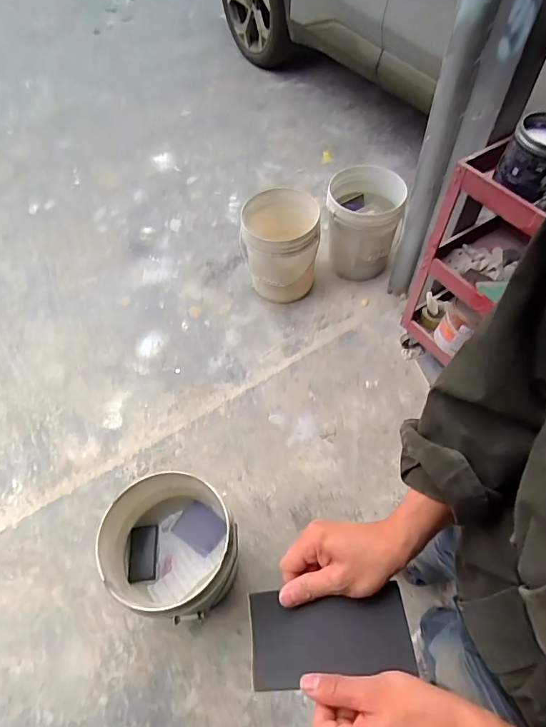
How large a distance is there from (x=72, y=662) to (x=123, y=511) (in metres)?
0.47

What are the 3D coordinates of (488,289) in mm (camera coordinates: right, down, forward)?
(600, -206, 1221)

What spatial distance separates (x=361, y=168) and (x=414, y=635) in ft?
4.89

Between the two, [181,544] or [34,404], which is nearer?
[181,544]

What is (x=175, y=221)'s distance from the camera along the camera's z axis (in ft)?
6.29

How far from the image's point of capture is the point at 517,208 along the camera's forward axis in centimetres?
102.3

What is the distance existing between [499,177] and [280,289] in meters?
0.86

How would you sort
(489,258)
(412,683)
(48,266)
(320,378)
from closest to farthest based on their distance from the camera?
(412,683)
(489,258)
(320,378)
(48,266)

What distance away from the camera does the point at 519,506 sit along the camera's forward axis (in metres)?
0.32

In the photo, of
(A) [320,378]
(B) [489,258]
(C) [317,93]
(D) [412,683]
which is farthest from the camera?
(C) [317,93]

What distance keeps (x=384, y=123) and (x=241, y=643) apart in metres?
2.21

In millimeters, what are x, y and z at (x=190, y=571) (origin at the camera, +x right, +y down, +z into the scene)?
(-203, 512, 1085)

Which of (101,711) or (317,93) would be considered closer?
(101,711)

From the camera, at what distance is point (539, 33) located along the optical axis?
0.90 m

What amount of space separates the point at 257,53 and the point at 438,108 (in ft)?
4.57

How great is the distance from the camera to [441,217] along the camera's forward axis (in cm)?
116.4

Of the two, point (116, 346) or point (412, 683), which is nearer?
point (412, 683)

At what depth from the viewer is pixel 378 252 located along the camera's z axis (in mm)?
1704

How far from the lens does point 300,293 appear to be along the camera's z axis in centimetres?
174.9

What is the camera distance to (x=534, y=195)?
3.297 feet

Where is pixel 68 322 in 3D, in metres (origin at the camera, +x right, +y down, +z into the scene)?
(-0.820, -0.165, 1.766)

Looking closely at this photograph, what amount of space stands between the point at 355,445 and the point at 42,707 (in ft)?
3.56

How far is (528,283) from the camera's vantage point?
1.159 feet
